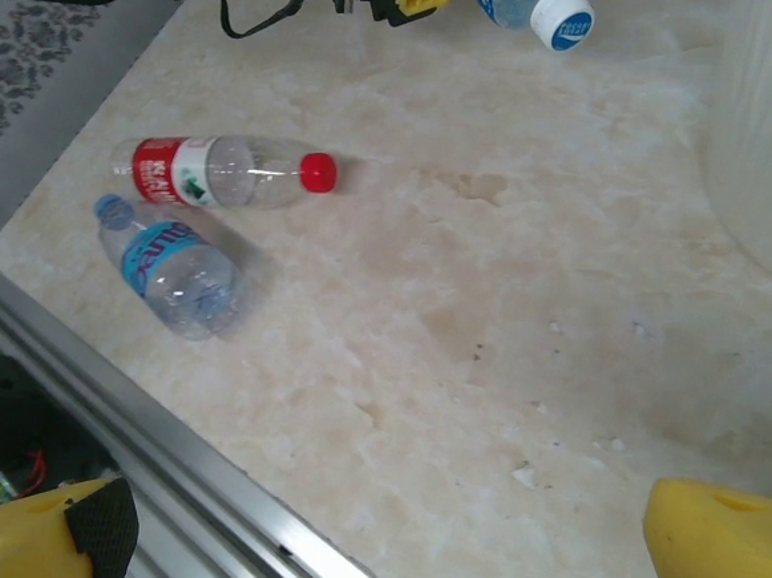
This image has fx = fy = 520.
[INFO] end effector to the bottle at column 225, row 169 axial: 38 centimetres
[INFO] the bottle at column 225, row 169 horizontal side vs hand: left
